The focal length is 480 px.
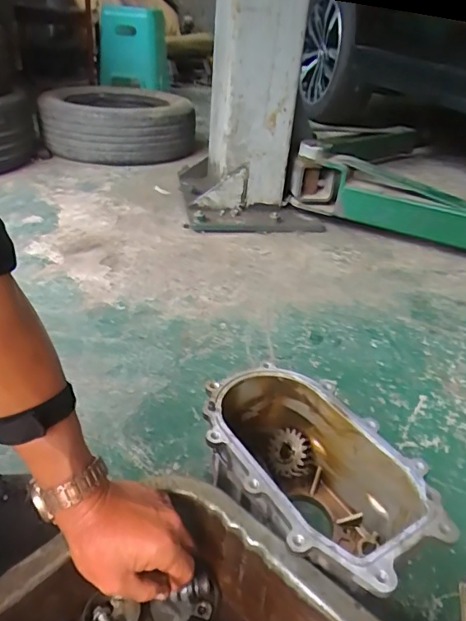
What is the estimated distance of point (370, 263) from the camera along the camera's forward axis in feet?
3.741

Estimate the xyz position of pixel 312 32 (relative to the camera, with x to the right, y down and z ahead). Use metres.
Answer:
(0.294, -1.028, 1.781)

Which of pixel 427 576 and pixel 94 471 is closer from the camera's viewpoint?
pixel 94 471

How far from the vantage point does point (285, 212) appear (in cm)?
129.3

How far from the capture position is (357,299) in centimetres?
98.9

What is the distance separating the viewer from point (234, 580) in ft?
1.512

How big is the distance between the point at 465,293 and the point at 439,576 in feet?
2.242

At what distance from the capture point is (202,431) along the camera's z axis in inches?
26.02

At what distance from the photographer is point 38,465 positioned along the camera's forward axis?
37.3 cm

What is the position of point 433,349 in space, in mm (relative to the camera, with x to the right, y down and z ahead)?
(357, 70, 858)

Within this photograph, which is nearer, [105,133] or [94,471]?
[94,471]

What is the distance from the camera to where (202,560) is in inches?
19.56

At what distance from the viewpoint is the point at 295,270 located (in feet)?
3.499

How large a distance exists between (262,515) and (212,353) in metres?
0.373

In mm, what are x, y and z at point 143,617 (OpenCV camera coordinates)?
(-85, 291, 457)

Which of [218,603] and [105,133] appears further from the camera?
[105,133]

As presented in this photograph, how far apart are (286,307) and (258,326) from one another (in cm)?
9.0

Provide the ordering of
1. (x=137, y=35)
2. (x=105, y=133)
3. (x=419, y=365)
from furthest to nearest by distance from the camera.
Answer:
(x=137, y=35) > (x=105, y=133) > (x=419, y=365)

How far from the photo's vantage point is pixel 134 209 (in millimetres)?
1268

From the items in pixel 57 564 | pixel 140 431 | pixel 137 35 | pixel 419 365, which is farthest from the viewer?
pixel 137 35

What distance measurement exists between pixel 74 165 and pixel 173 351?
3.278 ft

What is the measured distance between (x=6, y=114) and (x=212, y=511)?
134.5 cm

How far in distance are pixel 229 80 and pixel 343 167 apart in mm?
335
